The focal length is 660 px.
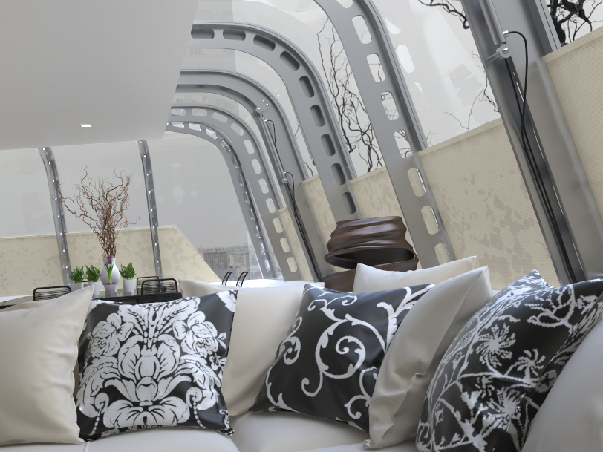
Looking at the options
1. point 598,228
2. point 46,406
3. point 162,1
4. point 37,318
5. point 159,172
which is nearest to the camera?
point 46,406

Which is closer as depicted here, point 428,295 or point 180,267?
point 428,295

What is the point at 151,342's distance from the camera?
86.1 inches

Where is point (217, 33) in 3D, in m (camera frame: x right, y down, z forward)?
(-0.78, -1.79, 6.13)

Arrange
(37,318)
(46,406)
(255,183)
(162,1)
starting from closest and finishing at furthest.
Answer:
(46,406), (37,318), (162,1), (255,183)

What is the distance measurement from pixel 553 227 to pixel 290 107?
4.48m

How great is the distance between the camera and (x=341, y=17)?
4.81 meters

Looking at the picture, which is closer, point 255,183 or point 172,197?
point 255,183

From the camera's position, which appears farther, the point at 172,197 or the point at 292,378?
the point at 172,197

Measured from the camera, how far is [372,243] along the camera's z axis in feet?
12.6

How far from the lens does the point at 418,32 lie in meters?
4.39

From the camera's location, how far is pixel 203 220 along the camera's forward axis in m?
11.0

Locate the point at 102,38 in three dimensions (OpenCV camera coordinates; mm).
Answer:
(-1605, -1518, 5284)

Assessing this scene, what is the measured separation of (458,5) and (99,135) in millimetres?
6280

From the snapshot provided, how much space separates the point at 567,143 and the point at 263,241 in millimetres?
8068

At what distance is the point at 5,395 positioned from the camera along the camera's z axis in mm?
2021

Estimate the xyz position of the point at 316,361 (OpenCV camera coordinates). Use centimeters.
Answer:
(5, 43, 211)

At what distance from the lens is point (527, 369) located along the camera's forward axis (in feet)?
4.38

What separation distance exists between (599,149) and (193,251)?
8.61 meters

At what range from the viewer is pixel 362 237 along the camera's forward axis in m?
3.85

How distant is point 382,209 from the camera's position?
5.81 meters

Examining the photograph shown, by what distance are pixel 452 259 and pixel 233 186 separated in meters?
6.48

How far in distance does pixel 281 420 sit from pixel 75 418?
0.66 metres
